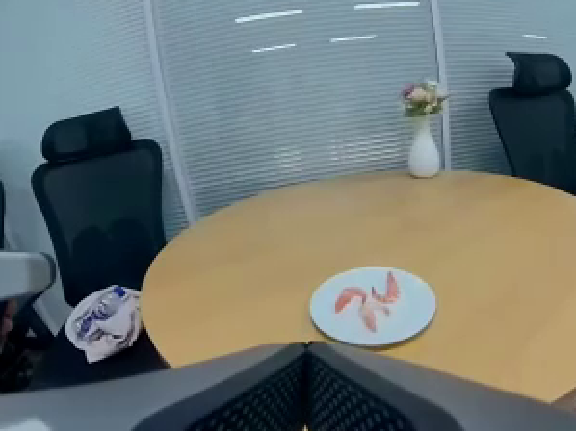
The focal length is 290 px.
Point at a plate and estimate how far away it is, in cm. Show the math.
Pixel: (366, 306)
Endpoints: (311, 306), (436, 306)
Size in the image = 436 - 311 = 125 px
True size ≈ 15.1 cm
Distance from the camera = focal length · true size / size in the image = 290 · 15.1 / 125 = 35.0 cm
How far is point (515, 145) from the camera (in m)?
0.935
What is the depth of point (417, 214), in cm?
62.0
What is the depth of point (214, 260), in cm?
54.1
